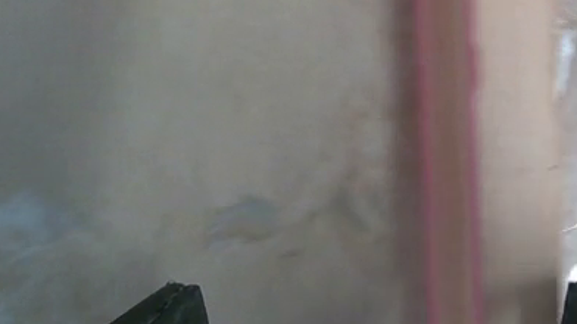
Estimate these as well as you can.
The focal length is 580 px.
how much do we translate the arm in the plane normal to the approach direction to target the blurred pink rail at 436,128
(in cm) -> 1.0 cm to the right, 2.0 cm up.
